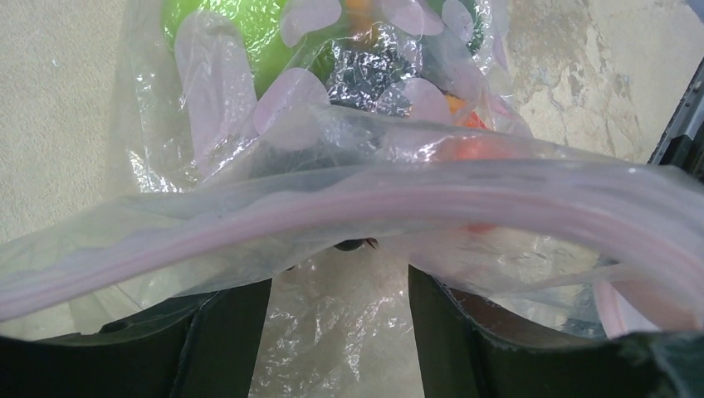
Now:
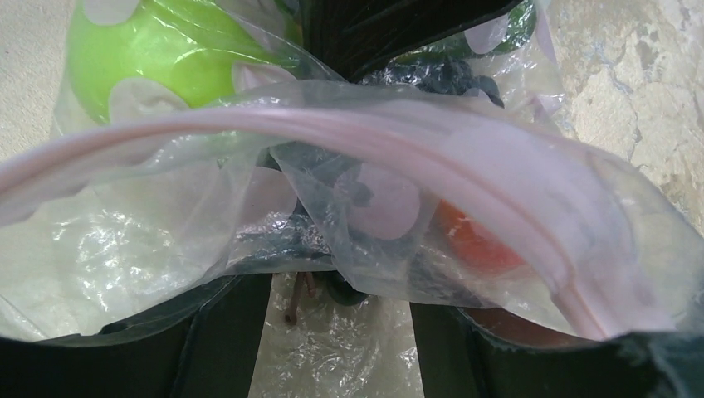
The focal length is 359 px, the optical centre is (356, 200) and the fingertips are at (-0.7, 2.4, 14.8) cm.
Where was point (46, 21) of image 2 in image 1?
out of view
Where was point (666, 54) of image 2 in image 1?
[588, 88]
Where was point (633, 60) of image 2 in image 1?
[565, 87]
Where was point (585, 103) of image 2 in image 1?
[529, 111]
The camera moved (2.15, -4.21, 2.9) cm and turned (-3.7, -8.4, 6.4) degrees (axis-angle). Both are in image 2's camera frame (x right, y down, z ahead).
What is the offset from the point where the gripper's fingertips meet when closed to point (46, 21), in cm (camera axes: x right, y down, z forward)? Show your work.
Same point in image 1: out of view, so can't triangulate
Depth ≈ 17.0 cm
Right of the camera ≈ -14.8 cm
Down from the camera ≈ -8.6 cm
From the fingertips = (right, down, depth) - fingertips = (-14.8, -8.6, 17.0) - (-0.7, 2.4, 14.8) = (-14.1, -11.0, 2.2) cm
Between the fingers? no
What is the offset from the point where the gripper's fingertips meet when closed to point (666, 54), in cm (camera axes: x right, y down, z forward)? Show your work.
Same point in image 1: (588, 88)
Lens distortion: small
Without the rotation = (588, 88) rotated by (3.7, 8.4, -6.4) degrees = (661, 15)
Parallax in y = 15 - 54 = -39 px
Pixels from centre = 15 - 200 = -185 px
Depth = (focal length · move down - pixels from centre · move ahead) / parallax = (359 · (-4.21) - (-185) · 2.9) / (-39) = (-1511.39 - (-536.5)) / (-39) = -974.89 / (-39) = 25.0 cm
Right of the camera ≈ 21.8 cm
Down from the camera ≈ -10.3 cm
From the fingertips = (right, down, depth) - fingertips = (21.8, -10.3, 25.0) - (-0.7, 2.4, 14.8) = (22.5, -12.7, 10.2) cm
Between the fingers? no
